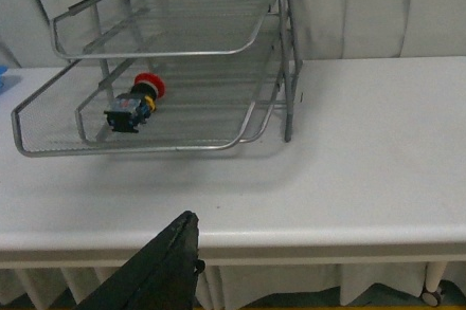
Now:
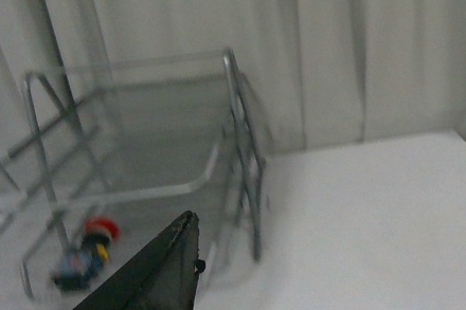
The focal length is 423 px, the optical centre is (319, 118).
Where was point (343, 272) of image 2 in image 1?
[368, 159]
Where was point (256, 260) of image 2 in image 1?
[286, 142]
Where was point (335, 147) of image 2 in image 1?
[371, 58]
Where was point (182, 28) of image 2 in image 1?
out of view
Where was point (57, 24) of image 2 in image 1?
out of view
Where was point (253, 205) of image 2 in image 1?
[288, 93]
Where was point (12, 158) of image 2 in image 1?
[71, 10]
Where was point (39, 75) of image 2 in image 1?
out of view
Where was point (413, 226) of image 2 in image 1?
[441, 131]
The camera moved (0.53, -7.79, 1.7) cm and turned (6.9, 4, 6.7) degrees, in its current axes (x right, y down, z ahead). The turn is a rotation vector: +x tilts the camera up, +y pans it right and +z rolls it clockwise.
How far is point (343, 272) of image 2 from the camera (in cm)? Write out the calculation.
In image 1: (368, 159)
Lens distortion: small
Corrected for the turn = (368, 159) rotated by (-6.9, -4, -6.7) degrees = (346, 206)
Parallax in y = 206 − 272 = -66 px
Pixels from centre = 206 − 118 = 88 px
Depth = (focal length × move down − pixels from centre × move ahead) / parallax = (423 × (-7.79) − 88 × 1.7) / (-66) = (-3295.17 − 149.6) / (-66) = -3444.77 / (-66) = 52.2 cm
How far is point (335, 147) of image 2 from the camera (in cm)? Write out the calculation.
In image 1: (371, 58)
Lens distortion: small
Corrected for the turn = (371, 58) rotated by (-6.9, -4, -6.7) degrees = (337, 106)
Parallax in y = 106 − 147 = -41 px
Pixels from centre = 106 − 118 = -12 px
Depth = (focal length × move down − pixels from centre × move ahead) / parallax = (423 × (-7.79) − (-12) × 1.7) / (-41) = (-3295.17 − (-20.4)) / (-41) = -3274.77 / (-41) = 79.9 cm
